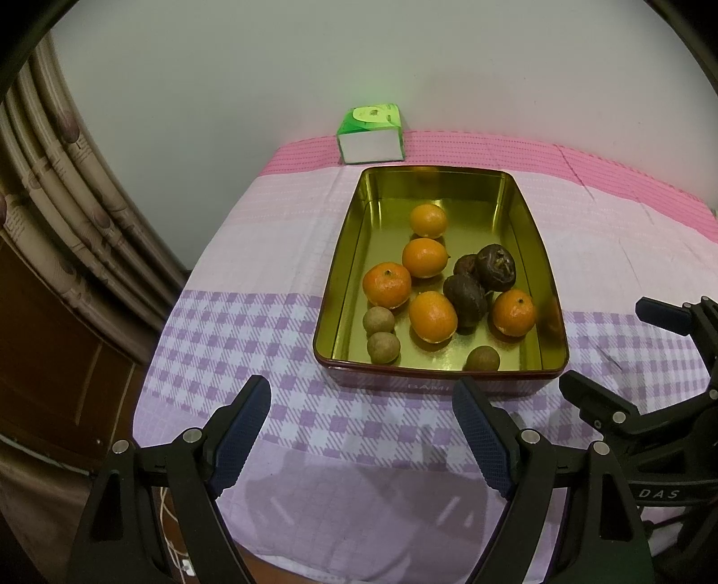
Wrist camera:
Input: Compare the depth of the surface at (539,406) and the surface at (563,285); which is closer to the camera?
Output: surface at (539,406)
Input: Pick the nearer of the surface at (253,333) and the surface at (447,112).
Output: surface at (253,333)
Input: depth from camera for the surface at (167,350)
I need it in inches. Roughly is fine.
Output: 10
Input: How far is the surface at (267,364) from where the picture was taken in inches? Roughly is fine.
Output: 9
